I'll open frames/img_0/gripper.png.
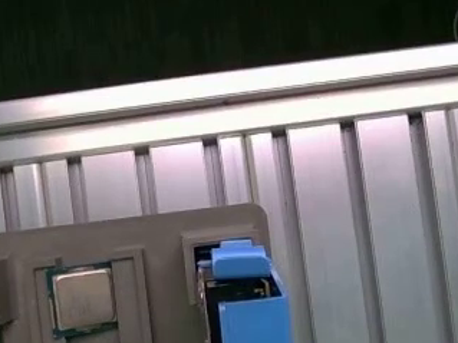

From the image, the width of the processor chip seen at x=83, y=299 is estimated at 3.2 cm.
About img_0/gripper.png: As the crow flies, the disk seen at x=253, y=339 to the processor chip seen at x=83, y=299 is 16.8 cm.
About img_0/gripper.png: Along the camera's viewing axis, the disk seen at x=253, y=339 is 16.0 cm out.
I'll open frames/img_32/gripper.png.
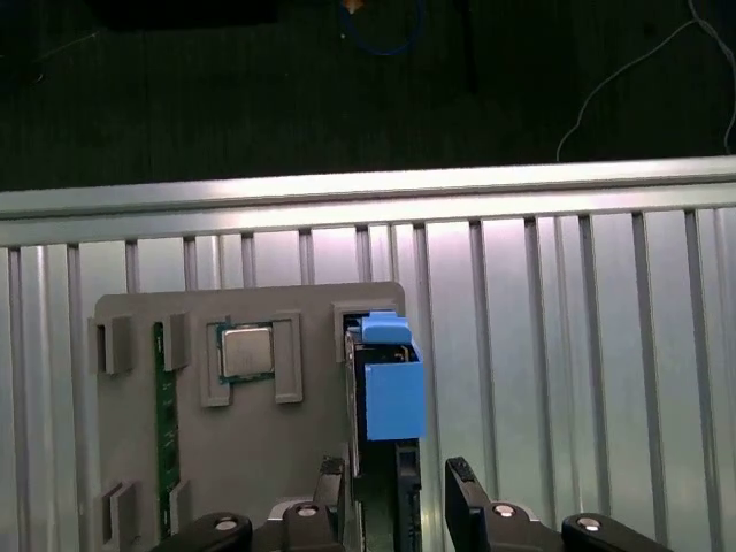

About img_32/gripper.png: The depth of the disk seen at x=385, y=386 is 15.6 cm.
